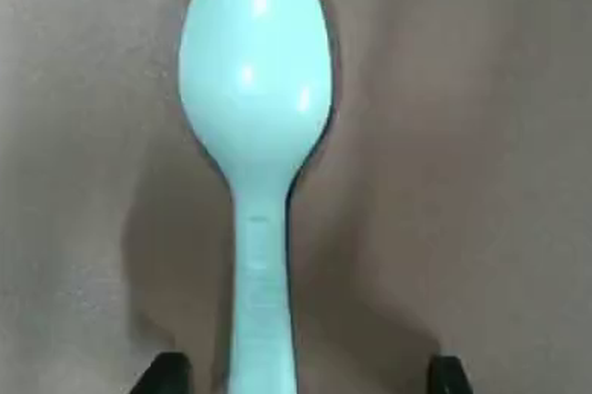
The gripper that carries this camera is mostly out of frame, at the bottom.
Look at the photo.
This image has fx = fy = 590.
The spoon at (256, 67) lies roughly 8.3 cm from the fingertips.
